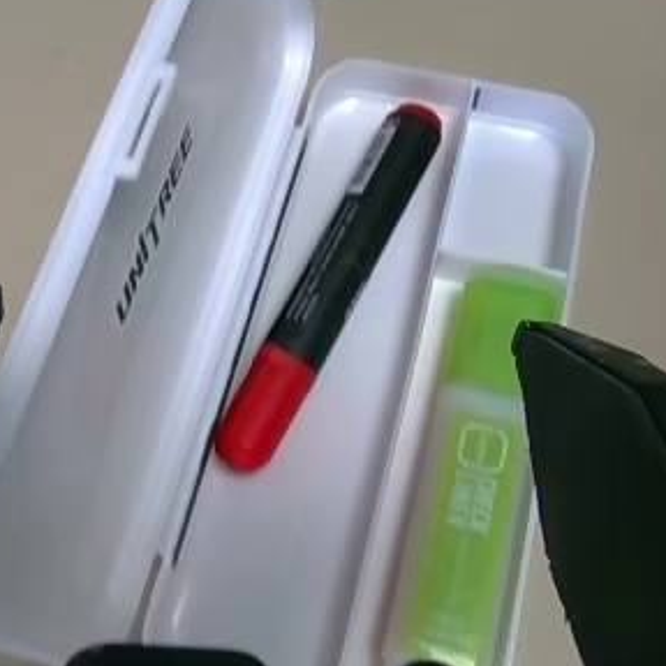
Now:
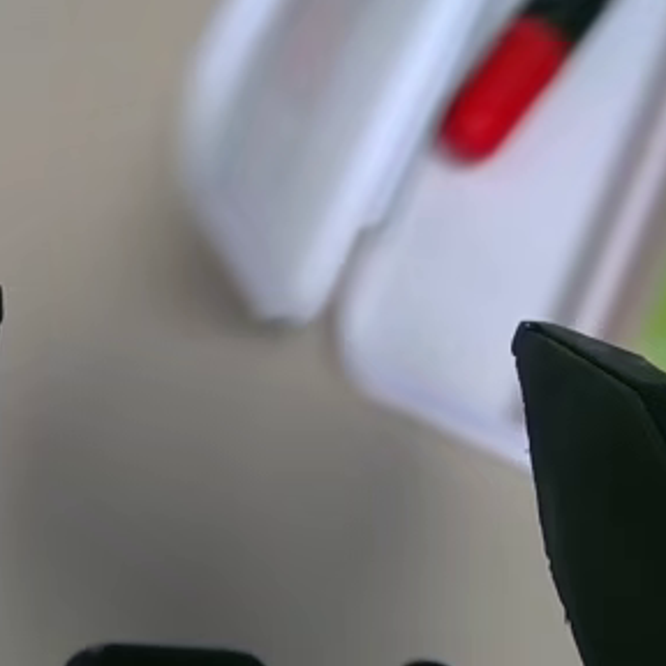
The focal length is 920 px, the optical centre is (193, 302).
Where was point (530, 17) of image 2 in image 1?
[281, 342]
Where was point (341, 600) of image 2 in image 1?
out of view
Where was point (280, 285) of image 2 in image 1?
[75, 638]
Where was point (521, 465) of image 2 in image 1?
out of view
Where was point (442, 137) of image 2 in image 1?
[219, 457]
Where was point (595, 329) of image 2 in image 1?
[373, 617]
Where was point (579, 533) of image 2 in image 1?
on the gripper
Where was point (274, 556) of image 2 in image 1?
out of view
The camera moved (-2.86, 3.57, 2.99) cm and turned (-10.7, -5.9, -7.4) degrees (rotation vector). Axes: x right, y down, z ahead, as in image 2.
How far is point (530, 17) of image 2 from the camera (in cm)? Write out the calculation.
In image 1: (281, 342)
Lens distortion: small
With the camera's turn undone = (281, 342) rotated by (10.7, 5.9, 7.4) degrees = (384, 186)
Disparity in y = 186 - 17 = 169 px
Pixels from centre = 186 - 302 = -116 px
Depth = (focal length × move down - pixels from centre × move ahead) / disparity = (920 × 3.57 - (-116) × 2.99) / 169 = (3284.4 - (-346.84)) / 169 = 3631.24 / 169 = 21.5 cm
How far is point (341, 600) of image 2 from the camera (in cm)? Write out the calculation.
In image 1: out of view, so can't triangulate
Depth ≈ 19.3 cm
